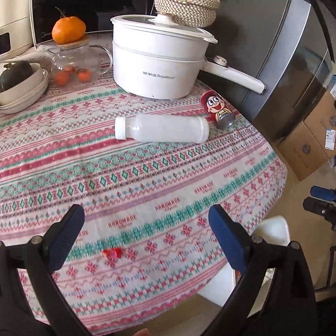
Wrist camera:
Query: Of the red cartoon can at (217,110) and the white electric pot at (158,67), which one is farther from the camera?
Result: The red cartoon can.
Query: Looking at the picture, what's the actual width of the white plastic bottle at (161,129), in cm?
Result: About 4.8 centimeters.
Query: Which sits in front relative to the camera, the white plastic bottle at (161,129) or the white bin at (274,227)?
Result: The white plastic bottle.
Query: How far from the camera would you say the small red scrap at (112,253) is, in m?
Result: About 0.179 meters.
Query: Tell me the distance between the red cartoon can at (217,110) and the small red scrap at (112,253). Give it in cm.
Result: About 33.1 centimeters.
